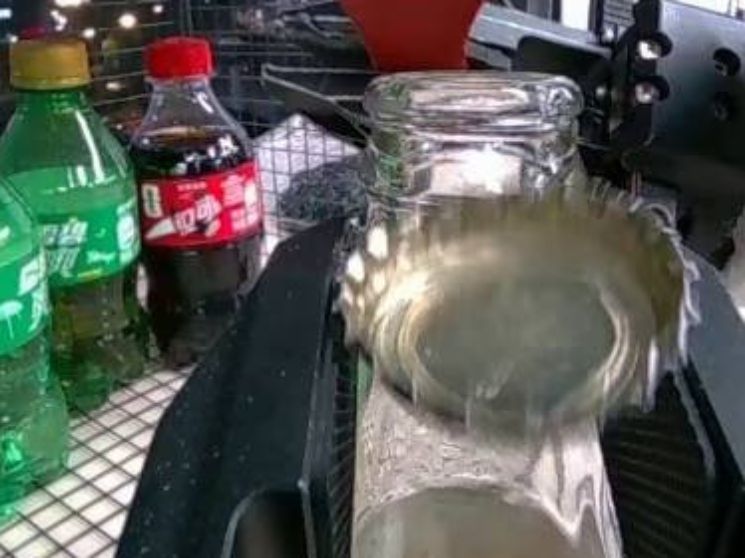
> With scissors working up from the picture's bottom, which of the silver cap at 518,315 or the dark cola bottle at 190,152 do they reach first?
the silver cap
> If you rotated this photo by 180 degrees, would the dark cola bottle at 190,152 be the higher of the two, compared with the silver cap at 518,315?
no
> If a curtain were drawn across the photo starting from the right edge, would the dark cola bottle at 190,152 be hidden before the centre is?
no
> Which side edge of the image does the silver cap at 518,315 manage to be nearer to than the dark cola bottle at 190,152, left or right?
right
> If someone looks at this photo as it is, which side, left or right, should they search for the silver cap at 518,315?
right
